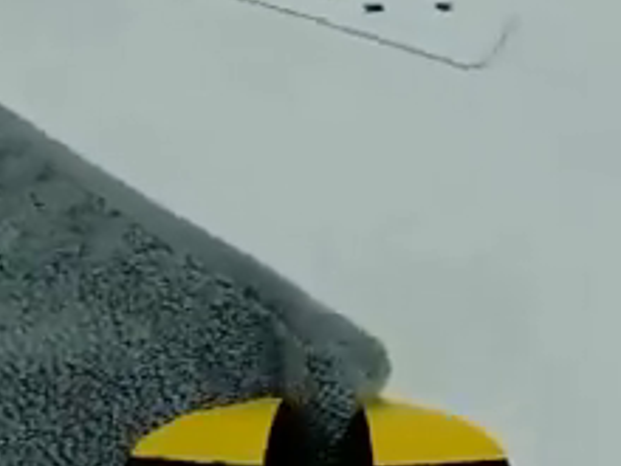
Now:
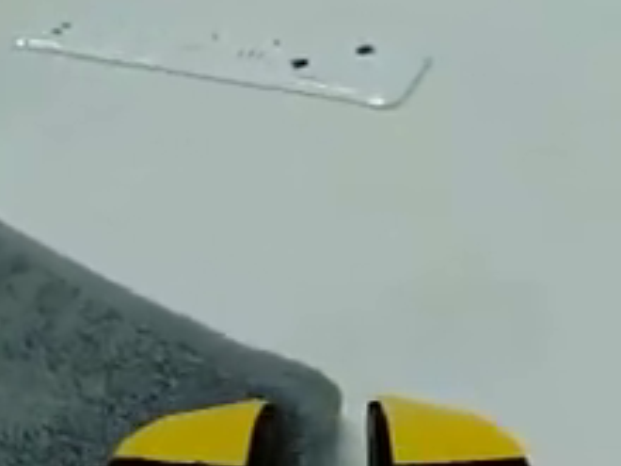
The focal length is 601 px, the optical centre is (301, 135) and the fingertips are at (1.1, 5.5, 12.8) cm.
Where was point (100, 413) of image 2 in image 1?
[140, 359]
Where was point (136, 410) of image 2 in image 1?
[186, 362]
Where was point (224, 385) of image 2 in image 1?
[281, 347]
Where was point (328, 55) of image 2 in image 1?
[405, 5]
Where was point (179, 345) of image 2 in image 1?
[243, 290]
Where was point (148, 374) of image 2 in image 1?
[202, 319]
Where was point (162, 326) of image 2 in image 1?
[220, 264]
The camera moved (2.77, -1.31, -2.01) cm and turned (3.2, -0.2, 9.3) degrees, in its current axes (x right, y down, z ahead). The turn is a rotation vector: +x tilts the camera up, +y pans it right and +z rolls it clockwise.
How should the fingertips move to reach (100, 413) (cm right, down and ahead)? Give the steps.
Same point in image 1: (140, 359)
Lens distortion: too large to triangulate
Depth ≈ 15.0 cm
Right of the camera ≈ -5.7 cm
Down from the camera ≈ 7.9 cm
Offset = (right, down, depth) - fingertips = (-5.7, 7.9, 15.0) - (1.1, 5.5, 12.8) = (-6.8, 2.4, 2.2) cm
Would the fingertips close on that exact spot? no
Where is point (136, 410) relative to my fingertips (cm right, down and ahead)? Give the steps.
Same point in image 1: (186, 362)
Lens distortion: too large to triangulate
Depth ≈ 14.9 cm
Right of the camera ≈ -4.6 cm
Down from the camera ≈ 7.6 cm
Offset = (right, down, depth) - fingertips = (-4.6, 7.6, 14.9) - (1.1, 5.5, 12.8) = (-5.7, 2.1, 2.1) cm
Would the fingertips close on that exact spot? no
